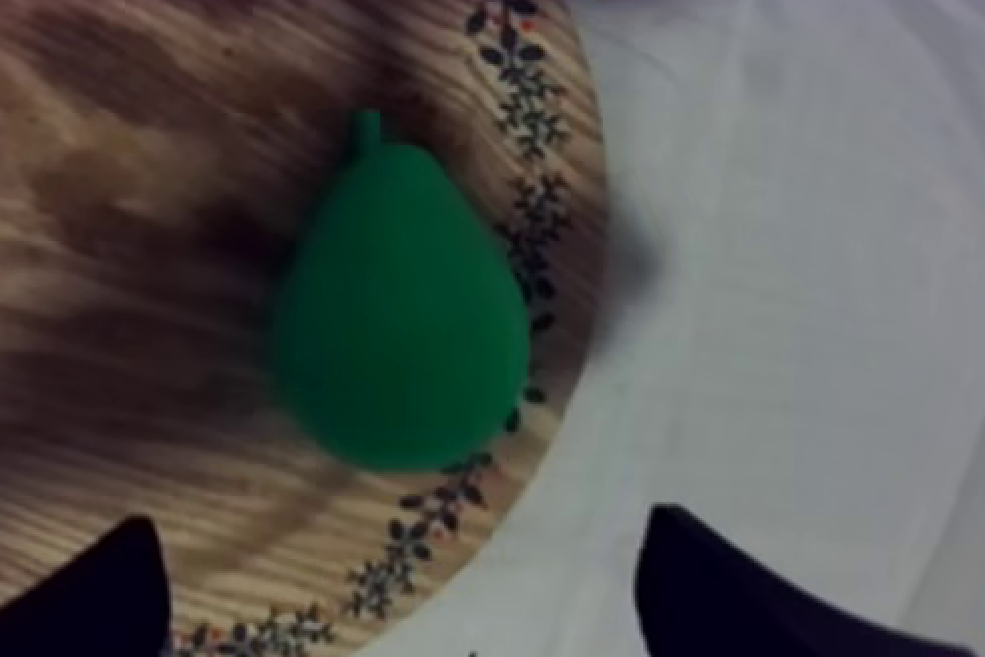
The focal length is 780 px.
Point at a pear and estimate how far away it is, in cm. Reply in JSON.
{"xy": [396, 315], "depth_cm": 16.9}
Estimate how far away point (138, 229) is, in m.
0.20
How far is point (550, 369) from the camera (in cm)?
22.9
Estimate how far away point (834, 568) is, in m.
0.30
